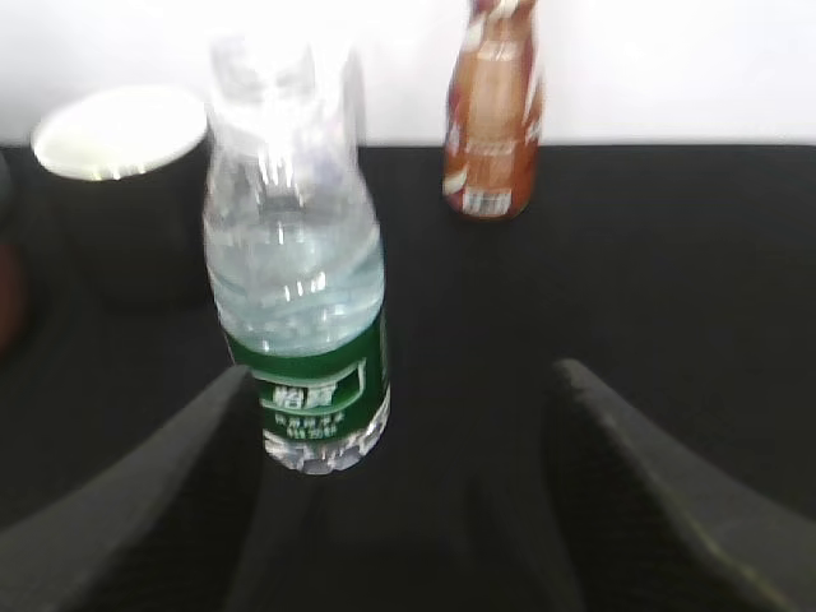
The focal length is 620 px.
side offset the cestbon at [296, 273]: Left: 3 cm.
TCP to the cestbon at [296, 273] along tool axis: 5 cm.
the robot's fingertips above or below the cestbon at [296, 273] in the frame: Below.
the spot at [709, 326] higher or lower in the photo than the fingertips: Higher.
